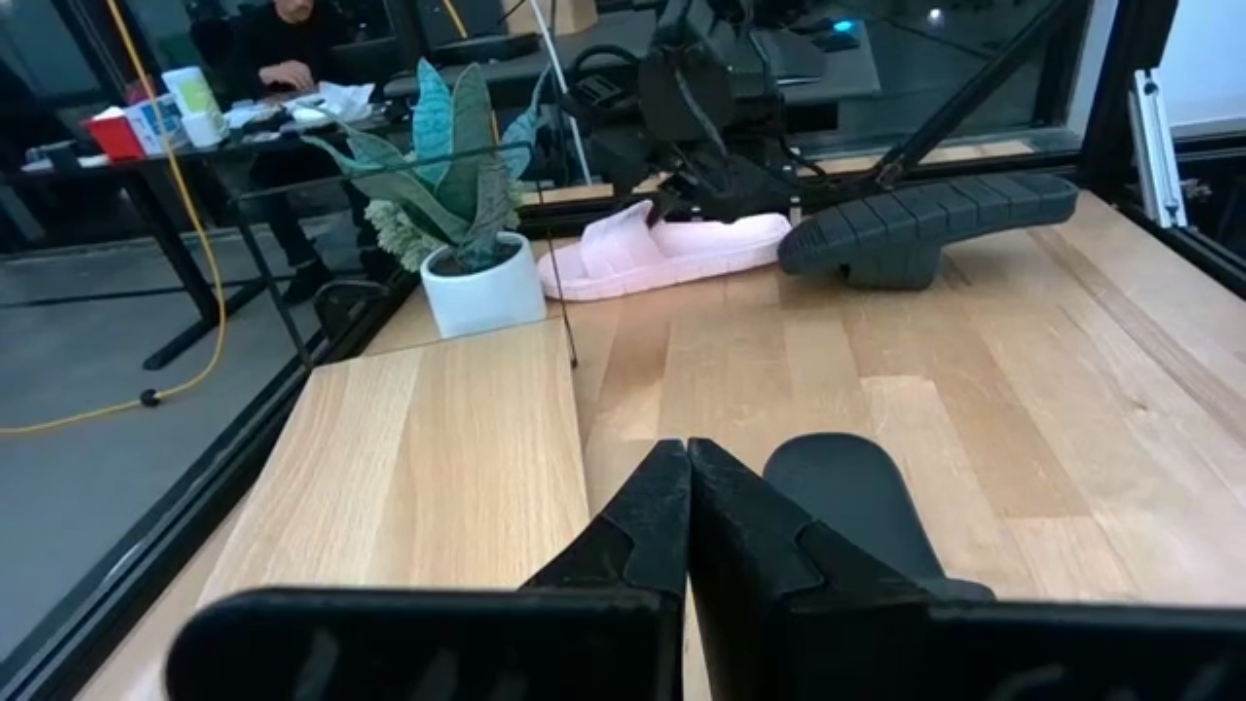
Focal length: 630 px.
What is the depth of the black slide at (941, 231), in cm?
48.5
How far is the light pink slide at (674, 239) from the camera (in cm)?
62.2
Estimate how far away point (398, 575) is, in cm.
29.9
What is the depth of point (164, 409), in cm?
214.0
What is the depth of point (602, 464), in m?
0.409
